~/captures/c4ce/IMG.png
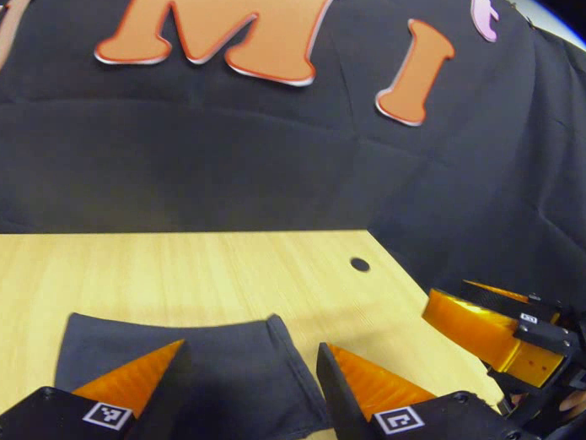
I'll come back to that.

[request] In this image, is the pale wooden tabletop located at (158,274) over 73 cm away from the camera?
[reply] no
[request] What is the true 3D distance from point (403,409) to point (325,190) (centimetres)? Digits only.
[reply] 50.3
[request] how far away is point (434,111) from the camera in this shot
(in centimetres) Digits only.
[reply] 43.7
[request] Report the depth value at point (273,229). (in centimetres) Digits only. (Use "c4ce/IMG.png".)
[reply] 60.2
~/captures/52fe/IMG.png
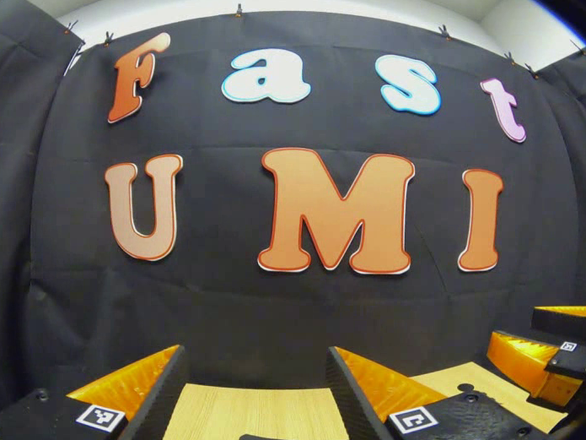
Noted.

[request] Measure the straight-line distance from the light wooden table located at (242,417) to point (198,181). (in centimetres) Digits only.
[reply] 67.6
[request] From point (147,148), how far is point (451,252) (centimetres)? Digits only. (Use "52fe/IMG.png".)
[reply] 85.7
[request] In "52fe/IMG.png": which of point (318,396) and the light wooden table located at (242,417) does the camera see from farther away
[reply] point (318,396)
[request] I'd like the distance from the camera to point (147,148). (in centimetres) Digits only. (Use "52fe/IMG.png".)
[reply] 65.4
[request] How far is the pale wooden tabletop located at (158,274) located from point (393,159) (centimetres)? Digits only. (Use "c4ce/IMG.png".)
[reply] 50.7
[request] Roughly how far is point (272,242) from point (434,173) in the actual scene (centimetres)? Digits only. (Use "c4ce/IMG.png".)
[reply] 41.6
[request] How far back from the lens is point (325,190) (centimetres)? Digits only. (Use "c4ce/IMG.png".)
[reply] 54.6
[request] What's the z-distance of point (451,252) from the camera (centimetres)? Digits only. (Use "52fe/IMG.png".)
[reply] 57.6
